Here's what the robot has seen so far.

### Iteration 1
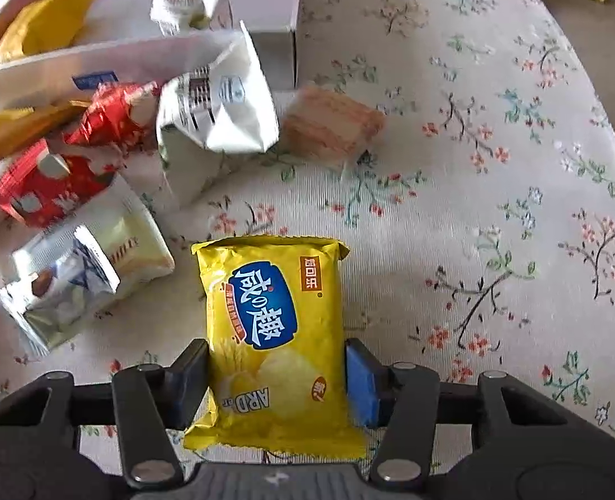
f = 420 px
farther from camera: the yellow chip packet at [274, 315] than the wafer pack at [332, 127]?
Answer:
no
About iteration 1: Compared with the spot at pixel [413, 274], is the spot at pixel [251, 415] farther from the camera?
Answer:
no

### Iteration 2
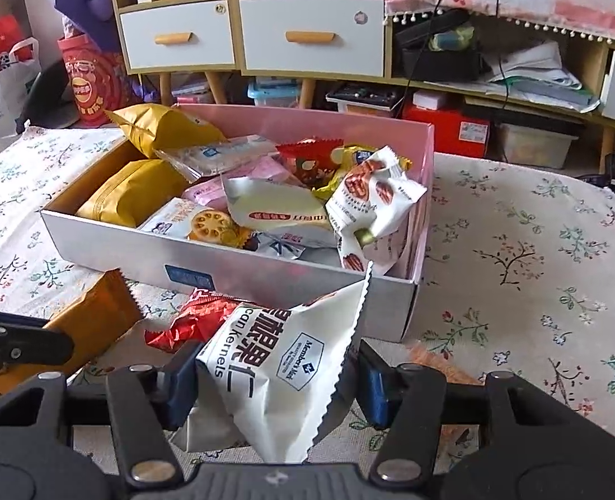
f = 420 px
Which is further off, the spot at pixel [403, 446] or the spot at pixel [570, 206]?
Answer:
the spot at pixel [570, 206]
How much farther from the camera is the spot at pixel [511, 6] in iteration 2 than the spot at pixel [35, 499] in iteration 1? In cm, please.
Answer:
71.1 cm
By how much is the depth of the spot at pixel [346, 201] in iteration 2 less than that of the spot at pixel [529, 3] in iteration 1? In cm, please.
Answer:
5.0 cm
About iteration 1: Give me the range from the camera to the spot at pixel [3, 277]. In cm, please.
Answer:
18.1 cm
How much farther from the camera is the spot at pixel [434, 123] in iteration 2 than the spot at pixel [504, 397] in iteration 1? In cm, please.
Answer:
91.5 cm
